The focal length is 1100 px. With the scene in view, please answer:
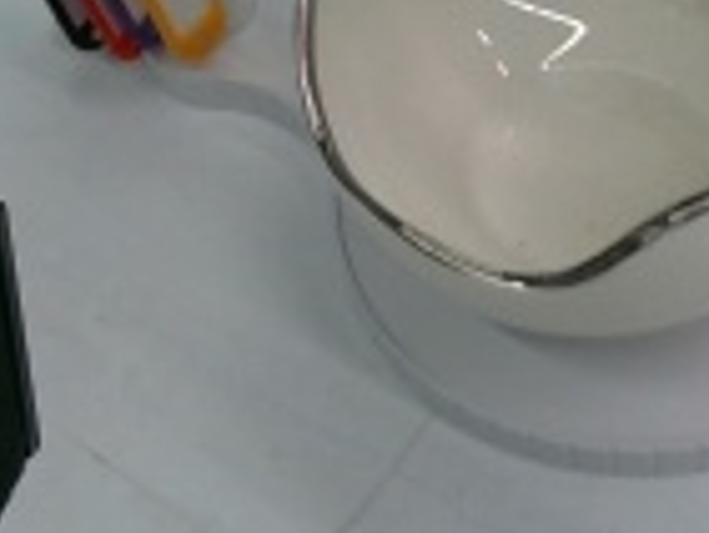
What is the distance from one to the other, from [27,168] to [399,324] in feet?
0.478

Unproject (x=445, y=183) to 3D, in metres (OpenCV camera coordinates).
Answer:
(0.024, -0.022, 0.287)

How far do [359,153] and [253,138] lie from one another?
0.306 ft

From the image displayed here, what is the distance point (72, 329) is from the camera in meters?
0.324

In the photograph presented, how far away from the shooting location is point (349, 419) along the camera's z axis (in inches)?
11.45

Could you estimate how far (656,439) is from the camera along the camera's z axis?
25.6 cm

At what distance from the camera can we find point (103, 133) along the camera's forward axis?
361 mm

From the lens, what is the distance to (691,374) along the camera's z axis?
0.262 meters

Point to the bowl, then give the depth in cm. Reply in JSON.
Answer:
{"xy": [595, 52], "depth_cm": 29.0}

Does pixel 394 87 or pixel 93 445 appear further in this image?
pixel 93 445

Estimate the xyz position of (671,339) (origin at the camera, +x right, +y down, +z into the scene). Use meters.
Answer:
(0.079, 0.018, 0.267)

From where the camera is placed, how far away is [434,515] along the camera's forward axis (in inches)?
10.75

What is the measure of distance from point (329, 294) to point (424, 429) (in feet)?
0.165

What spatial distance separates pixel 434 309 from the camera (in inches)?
11.24

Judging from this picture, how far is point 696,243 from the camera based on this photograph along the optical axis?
0.670 feet

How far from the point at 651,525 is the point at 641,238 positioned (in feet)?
0.295

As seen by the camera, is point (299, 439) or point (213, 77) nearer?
point (299, 439)

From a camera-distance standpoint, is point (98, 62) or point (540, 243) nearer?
point (540, 243)
